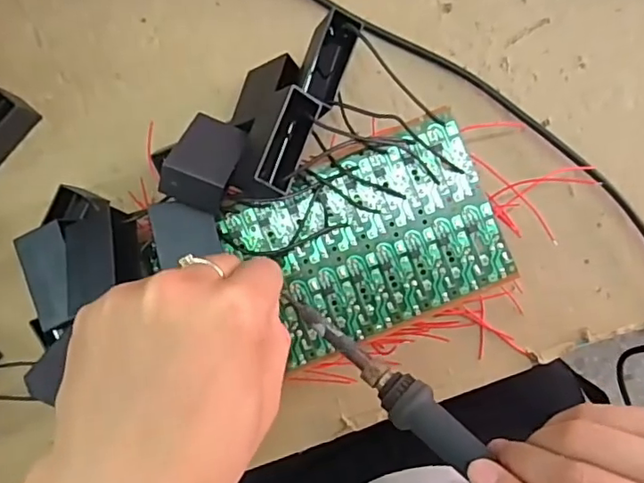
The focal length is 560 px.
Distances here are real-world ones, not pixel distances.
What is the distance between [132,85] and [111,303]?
0.178 metres

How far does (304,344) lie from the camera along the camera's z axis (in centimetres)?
28.6

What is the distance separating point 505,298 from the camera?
0.330 metres

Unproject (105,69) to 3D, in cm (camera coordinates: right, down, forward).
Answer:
(-12.3, -9.8, 33.0)

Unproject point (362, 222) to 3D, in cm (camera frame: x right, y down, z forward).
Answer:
(2.1, -1.0, 28.4)

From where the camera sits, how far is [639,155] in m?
0.338

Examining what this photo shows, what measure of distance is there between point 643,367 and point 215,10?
113.8cm

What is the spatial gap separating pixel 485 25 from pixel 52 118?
0.850ft

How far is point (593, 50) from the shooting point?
0.338m

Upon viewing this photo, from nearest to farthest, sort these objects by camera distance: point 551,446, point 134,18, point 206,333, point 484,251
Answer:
point 206,333 < point 551,446 < point 484,251 < point 134,18

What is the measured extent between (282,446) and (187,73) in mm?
225

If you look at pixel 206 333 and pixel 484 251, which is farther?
pixel 484 251

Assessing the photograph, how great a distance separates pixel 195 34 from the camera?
0.332m

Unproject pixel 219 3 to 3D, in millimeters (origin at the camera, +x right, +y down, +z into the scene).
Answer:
(-59, -138, 332)

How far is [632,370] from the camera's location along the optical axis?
3.663ft

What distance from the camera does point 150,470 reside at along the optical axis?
0.584 feet

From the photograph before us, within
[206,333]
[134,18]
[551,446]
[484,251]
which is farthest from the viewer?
[134,18]

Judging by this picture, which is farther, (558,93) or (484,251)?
(558,93)

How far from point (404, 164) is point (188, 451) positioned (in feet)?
0.558

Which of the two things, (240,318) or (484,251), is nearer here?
(240,318)

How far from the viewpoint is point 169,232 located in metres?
0.256

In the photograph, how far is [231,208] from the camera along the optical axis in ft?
0.938

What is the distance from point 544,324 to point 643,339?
0.956 m
